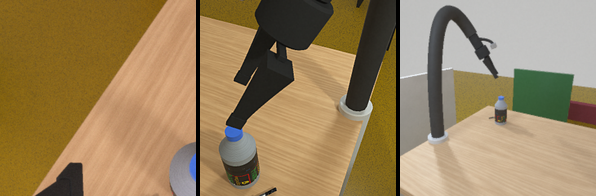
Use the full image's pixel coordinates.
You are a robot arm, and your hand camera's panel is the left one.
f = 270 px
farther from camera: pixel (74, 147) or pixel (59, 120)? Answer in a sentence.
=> Of pixel (74, 147) and pixel (59, 120), the more remote from the camera is pixel (59, 120).
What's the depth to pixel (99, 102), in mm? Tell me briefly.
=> The camera's distance to pixel (99, 102) comes out to 441 millimeters.
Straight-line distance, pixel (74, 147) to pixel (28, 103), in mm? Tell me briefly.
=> The estimated distance from pixel (28, 103) to pixel (74, 147) is 1029 millimeters.
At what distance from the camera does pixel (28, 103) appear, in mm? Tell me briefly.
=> Looking through the camera, pixel (28, 103) is about 1410 millimeters away.
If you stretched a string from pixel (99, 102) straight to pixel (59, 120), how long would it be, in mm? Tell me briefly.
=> The straight-line distance between pixel (99, 102) and pixel (59, 120) is 917 millimeters.
